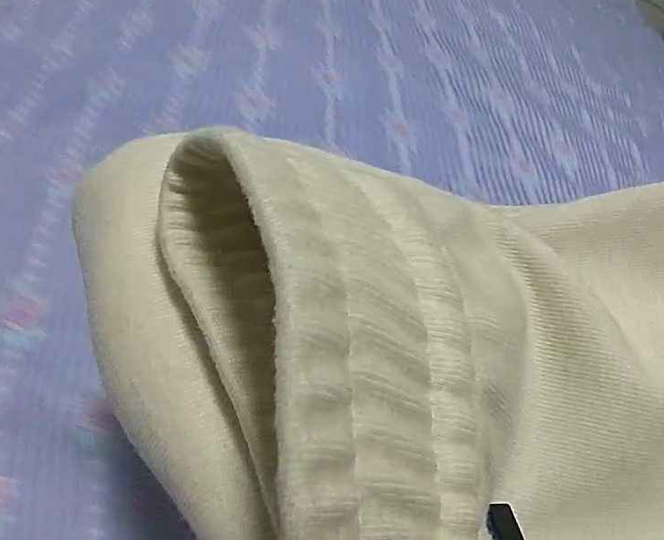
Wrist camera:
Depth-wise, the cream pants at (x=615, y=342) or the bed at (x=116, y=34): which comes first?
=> The cream pants
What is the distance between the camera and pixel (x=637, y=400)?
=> Approx. 146 millimetres
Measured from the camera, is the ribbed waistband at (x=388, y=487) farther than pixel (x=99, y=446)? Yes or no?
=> No
